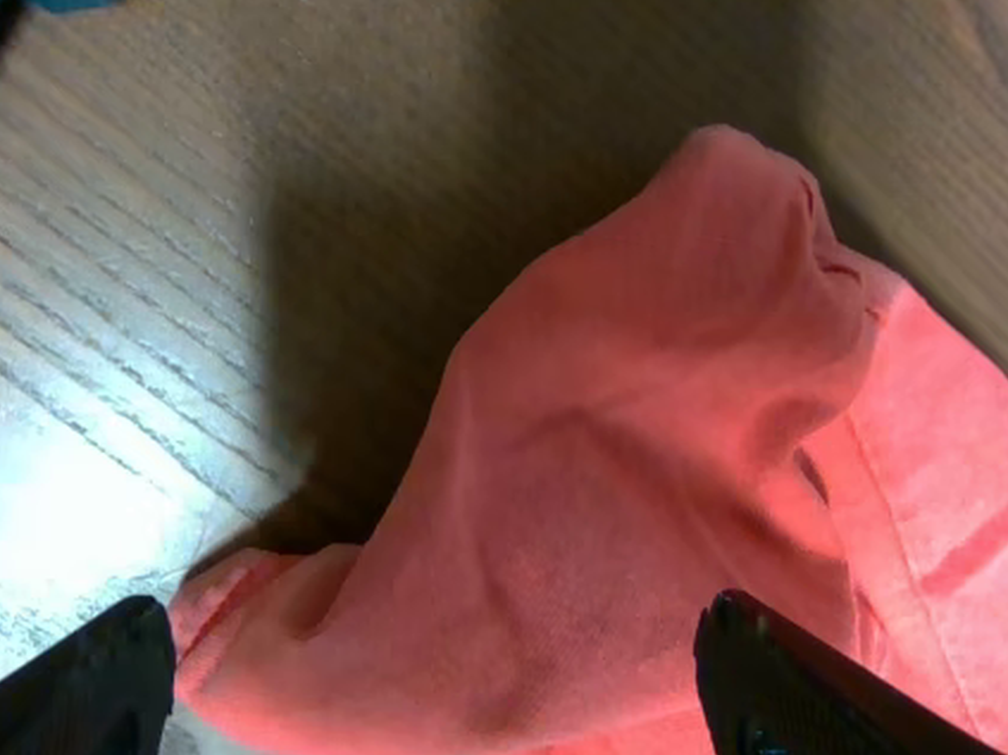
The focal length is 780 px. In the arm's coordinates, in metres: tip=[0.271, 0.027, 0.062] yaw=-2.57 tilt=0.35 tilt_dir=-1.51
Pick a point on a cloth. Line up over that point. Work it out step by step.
Cloth: pixel (725, 422)
Spot straight below the gripper: (372, 462)
Error right in the image ≈ 0.061 m
Error up in the image ≈ 0.015 m
Image right, in the arm's axes = (cos(yaw), sin(yaw)) = (cos(-2.57), sin(-2.57)) = (-0.841, -0.541)
Image up, in the arm's axes = (-sin(yaw), cos(yaw)) = (0.541, -0.841)
Move = error right × image right + error up × image up = 0.061 × (-0.841, -0.541) + 0.015 × (0.541, -0.841) = (-0.043, -0.046) m
Goal = tip + move = (0.271, 0.027) + (-0.043, -0.046) = (0.228, -0.019) m
Length of the move = √((-0.043)² + (-0.046)²) = 0.063 m
Lined up before moving (within 0.02 m)? 0.063 ≥ 0.02, so no
